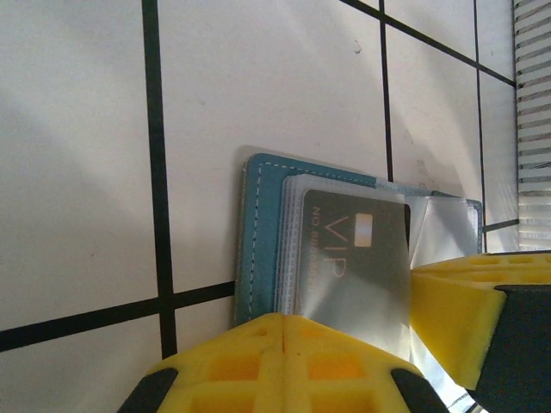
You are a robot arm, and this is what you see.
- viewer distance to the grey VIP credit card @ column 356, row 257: 112 mm
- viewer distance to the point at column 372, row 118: 138 mm
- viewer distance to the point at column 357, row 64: 133 mm
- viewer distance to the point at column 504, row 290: 98 mm
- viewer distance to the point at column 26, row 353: 66 mm
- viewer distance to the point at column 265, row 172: 95 mm
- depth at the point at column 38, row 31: 68 mm
